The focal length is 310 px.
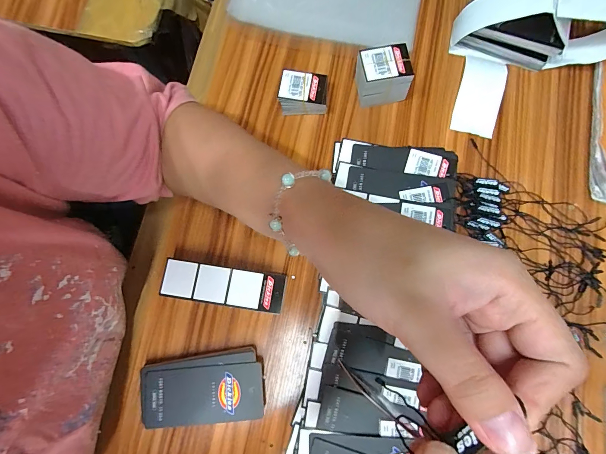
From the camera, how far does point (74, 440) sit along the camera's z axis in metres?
0.224

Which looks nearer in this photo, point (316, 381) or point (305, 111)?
point (316, 381)

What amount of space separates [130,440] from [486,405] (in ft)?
1.074

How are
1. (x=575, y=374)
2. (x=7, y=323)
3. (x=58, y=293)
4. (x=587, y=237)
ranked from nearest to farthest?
(x=575, y=374) < (x=7, y=323) < (x=58, y=293) < (x=587, y=237)

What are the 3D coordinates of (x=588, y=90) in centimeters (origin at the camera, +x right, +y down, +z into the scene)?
(33.7, -16.1, 36.7)

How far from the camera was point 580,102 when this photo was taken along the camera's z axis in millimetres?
367

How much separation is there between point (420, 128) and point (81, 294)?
0.368 meters

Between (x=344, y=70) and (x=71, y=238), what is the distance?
12.99 inches

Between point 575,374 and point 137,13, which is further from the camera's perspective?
point 137,13

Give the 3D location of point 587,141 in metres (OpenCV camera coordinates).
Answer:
(0.329, -0.099, 0.359)

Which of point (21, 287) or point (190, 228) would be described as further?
point (190, 228)

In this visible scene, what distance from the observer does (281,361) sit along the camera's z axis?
0.312 metres

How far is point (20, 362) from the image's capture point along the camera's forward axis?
181 millimetres

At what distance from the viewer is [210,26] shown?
1.296 ft

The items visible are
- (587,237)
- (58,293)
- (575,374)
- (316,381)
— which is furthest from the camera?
(587,237)

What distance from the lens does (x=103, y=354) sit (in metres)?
0.269

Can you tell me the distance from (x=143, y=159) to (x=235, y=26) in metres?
0.248

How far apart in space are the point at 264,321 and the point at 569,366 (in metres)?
0.255

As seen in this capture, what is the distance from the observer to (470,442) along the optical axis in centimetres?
11.0

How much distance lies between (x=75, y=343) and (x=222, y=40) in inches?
14.14

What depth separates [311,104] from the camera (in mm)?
346

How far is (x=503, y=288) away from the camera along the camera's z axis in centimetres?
11.4

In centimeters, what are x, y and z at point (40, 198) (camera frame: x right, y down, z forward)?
(-16.2, -1.7, 19.2)
